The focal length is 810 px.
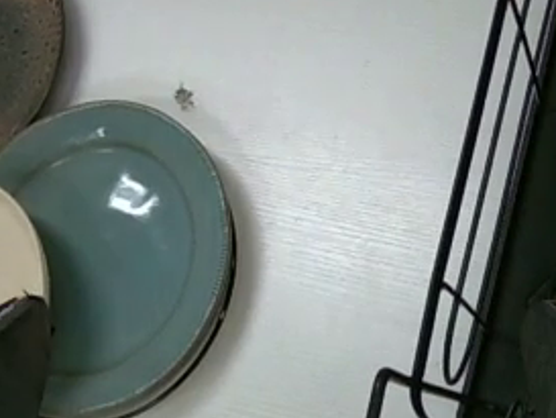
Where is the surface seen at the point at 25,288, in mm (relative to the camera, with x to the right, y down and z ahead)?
(-166, 52, 528)

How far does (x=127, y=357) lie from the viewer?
20.84 inches

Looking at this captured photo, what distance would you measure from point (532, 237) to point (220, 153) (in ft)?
0.747

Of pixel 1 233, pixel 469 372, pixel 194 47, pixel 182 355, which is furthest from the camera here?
pixel 194 47

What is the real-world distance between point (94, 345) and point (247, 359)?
105 millimetres

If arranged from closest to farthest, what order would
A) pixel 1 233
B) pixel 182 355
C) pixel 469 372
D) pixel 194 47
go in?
pixel 469 372 → pixel 182 355 → pixel 1 233 → pixel 194 47

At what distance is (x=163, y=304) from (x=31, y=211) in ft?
0.445

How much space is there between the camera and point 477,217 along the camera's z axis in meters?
0.499

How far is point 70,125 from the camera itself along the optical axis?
59.0 centimetres

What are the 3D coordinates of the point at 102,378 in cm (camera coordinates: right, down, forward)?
(-11.5, 11.1, 52.9)

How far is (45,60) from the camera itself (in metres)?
0.634

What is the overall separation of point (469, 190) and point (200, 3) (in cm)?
25.9

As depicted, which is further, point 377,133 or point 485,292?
point 377,133

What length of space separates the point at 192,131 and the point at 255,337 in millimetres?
161

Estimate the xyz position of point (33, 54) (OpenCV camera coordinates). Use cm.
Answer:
(-19.6, -12.4, 64.5)

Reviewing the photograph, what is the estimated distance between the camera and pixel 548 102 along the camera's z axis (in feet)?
1.568

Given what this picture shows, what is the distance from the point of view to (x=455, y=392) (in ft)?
1.532

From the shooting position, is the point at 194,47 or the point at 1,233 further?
the point at 194,47

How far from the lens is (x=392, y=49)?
558 millimetres

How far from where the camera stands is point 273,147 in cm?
56.5

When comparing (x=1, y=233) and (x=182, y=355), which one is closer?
(x=182, y=355)

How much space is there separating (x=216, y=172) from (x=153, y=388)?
0.146 m

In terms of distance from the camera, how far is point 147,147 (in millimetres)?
567
